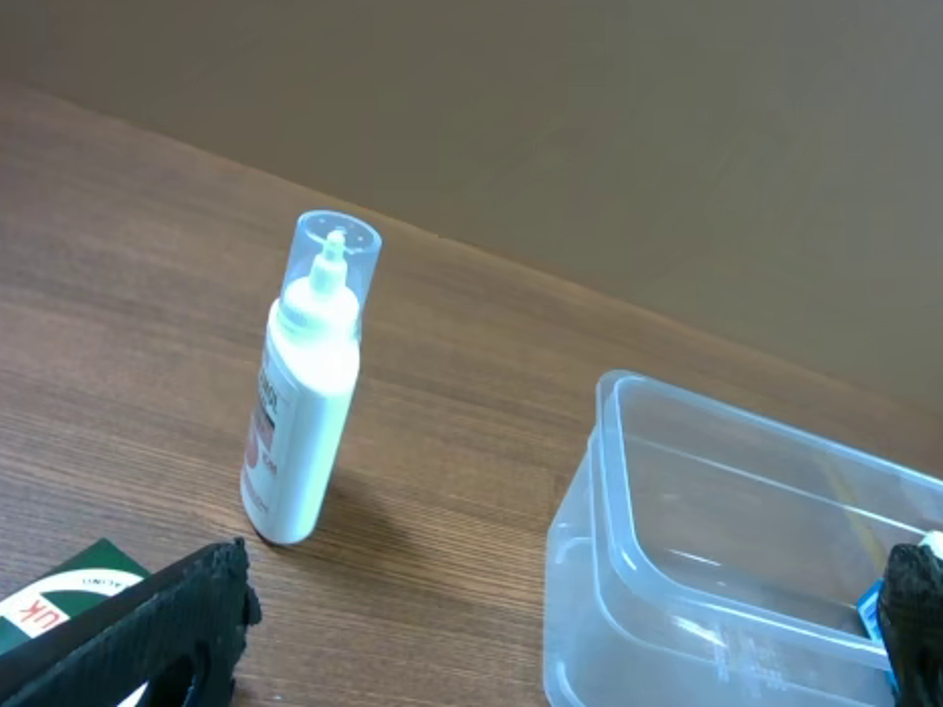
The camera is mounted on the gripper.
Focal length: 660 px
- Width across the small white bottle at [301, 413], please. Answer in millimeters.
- 35 mm or so.
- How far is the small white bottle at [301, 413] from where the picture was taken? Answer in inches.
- The small white bottle at [301, 413] sits about 9.5 in away.
